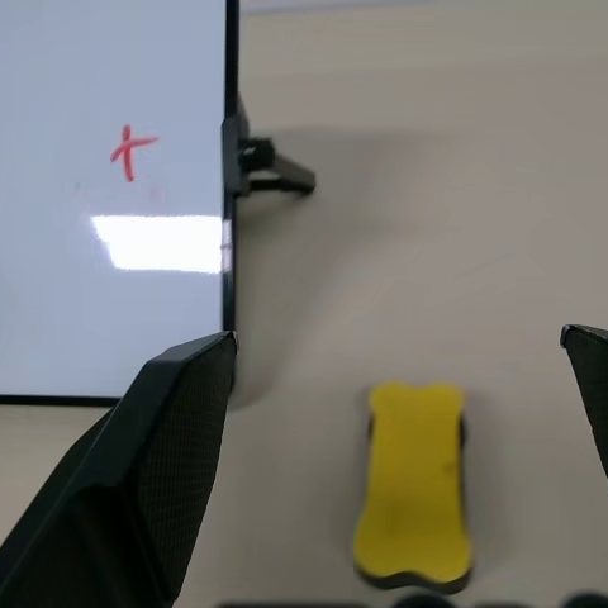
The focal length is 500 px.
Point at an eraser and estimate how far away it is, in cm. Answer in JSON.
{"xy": [413, 484], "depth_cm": 19.3}
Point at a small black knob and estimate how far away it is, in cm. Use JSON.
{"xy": [267, 162], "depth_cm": 22.2}
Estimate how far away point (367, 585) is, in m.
0.188
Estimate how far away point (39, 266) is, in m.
0.226
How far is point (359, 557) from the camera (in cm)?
18.2
